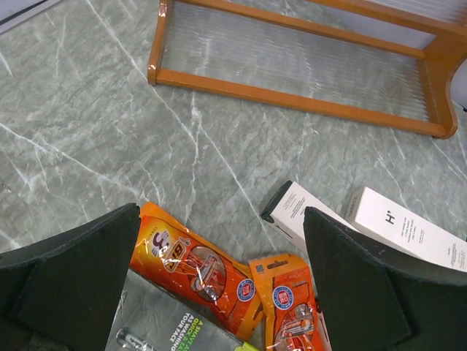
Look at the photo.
Which side of the orange packet seen at <172, 256> are the jaws on in the picture, left or right?
Right
With the white box seen at <376, 216> as reference, answer right or left: where is the orange packet seen at <172, 256> in the image?
Left
Will moving the gripper forward by 5 centimeters overshoot the white box seen at <376, 216> at the fingertips?
No
